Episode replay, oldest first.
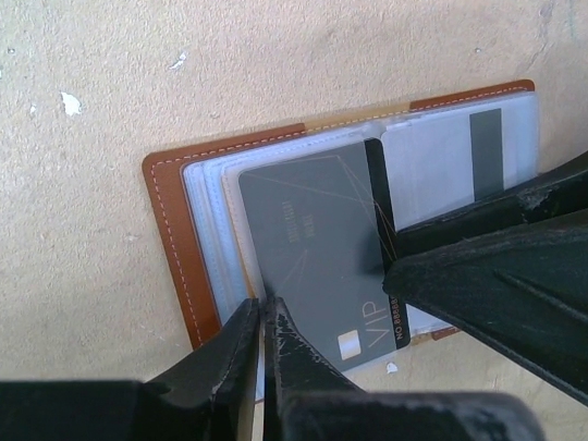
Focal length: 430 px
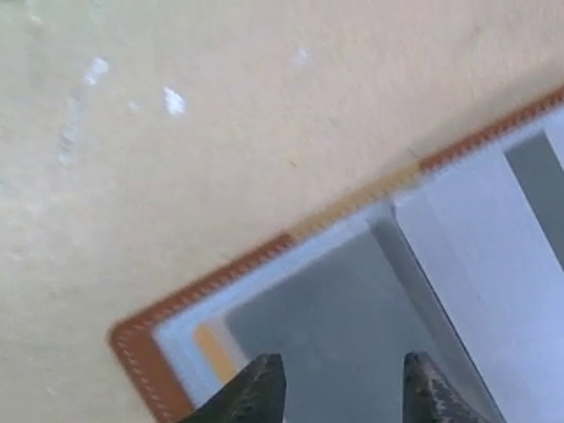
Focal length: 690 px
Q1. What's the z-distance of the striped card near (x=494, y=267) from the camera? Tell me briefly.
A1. Estimated at 0.196 m.

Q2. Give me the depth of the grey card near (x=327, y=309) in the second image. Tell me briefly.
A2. About 0.197 m.

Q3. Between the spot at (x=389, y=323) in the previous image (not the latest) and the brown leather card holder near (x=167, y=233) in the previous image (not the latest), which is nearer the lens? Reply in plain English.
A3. The brown leather card holder near (x=167, y=233) in the previous image (not the latest), I think.

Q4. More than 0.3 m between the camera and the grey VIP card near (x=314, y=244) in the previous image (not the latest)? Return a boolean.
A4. false

